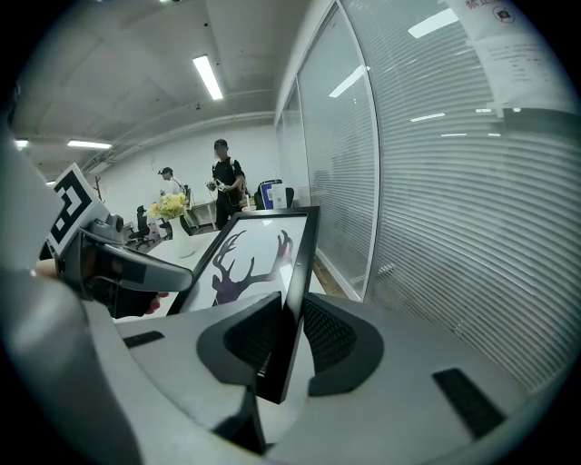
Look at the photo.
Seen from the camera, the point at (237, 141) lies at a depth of 3.0 meters.
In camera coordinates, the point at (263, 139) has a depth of 3.1 meters.
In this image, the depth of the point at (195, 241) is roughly 0.8 meters.
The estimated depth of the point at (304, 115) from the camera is 1.2 meters.
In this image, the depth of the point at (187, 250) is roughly 0.6 meters.
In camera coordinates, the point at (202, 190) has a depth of 3.3 meters.
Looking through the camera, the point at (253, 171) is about 3.4 meters away.
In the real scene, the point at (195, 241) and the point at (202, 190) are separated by 3.3 meters, point to point.
